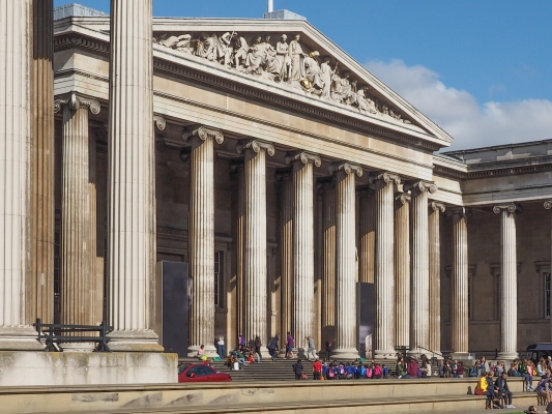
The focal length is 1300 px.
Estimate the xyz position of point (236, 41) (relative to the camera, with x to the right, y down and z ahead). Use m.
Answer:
(-1.50, -6.34, 50.14)

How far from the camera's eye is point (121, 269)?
26140mm

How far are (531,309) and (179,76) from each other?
1226 inches

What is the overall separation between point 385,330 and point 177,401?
3359 centimetres

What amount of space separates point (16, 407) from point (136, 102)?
24.2 feet

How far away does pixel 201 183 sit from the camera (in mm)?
48117

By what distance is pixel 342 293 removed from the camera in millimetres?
55246

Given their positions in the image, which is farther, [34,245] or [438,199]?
[438,199]

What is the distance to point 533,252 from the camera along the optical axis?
71111 mm

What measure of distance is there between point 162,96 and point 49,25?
65.8 ft

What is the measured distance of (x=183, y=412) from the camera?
23151mm

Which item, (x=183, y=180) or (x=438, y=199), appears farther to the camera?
(x=438, y=199)

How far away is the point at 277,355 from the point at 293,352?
0.71 metres

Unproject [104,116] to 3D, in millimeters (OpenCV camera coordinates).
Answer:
(-6116, -3232, 46894)

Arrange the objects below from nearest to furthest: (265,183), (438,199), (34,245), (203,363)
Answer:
(34,245), (203,363), (265,183), (438,199)

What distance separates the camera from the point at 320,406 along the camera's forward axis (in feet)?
91.3

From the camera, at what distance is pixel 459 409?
36867 mm

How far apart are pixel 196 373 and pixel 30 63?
14369mm

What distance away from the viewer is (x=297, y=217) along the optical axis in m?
53.3

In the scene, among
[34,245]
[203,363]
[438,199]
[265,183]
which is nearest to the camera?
[34,245]

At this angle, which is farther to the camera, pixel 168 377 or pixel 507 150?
pixel 507 150

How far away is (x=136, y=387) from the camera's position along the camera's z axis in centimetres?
2407

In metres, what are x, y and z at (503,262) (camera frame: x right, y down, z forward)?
(11.85, 2.89, 67.19)
